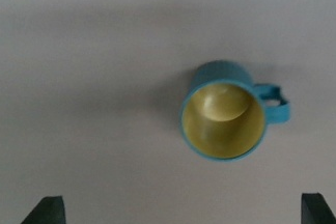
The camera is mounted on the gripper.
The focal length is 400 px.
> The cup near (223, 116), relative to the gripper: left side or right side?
The cup near (223, 116)? right.
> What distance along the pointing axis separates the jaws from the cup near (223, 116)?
Close to 301 mm.
